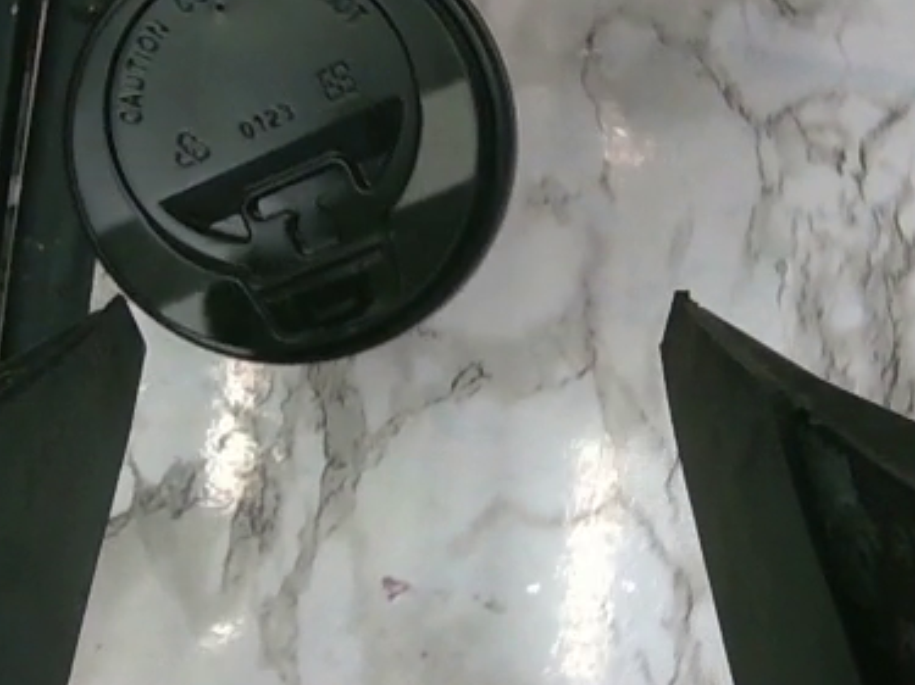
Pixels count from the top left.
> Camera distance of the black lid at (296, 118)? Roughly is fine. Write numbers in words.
Eighteen centimetres
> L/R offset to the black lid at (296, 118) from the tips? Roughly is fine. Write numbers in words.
Two centimetres to the left
